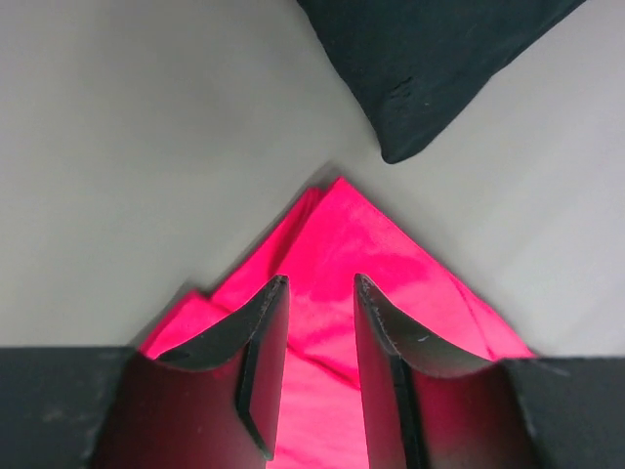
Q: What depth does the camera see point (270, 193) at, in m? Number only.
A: 0.198
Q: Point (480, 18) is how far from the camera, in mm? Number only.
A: 163
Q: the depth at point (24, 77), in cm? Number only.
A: 14.4
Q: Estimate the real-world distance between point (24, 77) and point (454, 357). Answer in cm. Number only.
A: 17.6
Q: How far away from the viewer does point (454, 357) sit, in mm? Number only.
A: 72
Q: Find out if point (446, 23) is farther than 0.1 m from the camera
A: yes
